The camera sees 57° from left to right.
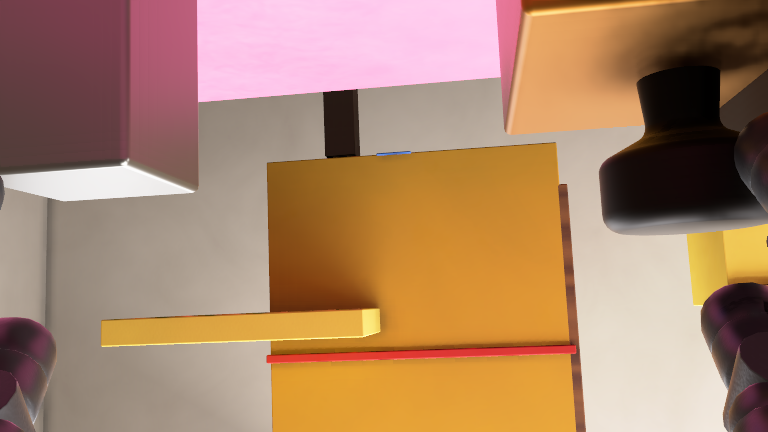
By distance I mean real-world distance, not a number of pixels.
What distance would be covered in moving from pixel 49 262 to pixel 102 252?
0.186 meters

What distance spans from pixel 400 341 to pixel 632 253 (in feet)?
4.206

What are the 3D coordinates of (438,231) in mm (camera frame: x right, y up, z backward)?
(77, -22, -989)

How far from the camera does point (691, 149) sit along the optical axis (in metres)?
0.134

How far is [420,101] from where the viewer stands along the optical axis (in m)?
2.189

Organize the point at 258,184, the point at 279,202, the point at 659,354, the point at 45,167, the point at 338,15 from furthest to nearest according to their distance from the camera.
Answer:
the point at 258,184 > the point at 659,354 > the point at 279,202 > the point at 338,15 > the point at 45,167

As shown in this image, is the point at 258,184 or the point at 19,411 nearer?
the point at 19,411

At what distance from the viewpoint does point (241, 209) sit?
2227mm

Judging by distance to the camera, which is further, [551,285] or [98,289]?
[98,289]

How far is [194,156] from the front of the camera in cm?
18.3

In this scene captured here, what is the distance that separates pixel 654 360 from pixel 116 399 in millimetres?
1638

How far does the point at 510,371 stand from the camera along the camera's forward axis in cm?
95.3

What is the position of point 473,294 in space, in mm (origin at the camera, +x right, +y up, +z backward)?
(124, -109, -972)

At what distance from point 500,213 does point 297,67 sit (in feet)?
1.449

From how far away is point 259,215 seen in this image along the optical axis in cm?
221.6

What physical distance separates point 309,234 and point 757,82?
882 mm

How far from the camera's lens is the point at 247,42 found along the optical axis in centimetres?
57.0

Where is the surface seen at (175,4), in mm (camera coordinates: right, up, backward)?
(-53, 53, -177)

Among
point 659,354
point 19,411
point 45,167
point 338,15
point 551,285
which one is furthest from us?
point 659,354

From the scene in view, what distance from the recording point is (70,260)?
228.5 cm

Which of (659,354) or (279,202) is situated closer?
(279,202)

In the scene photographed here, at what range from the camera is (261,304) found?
2.181 m

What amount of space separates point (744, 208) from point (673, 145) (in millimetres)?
18
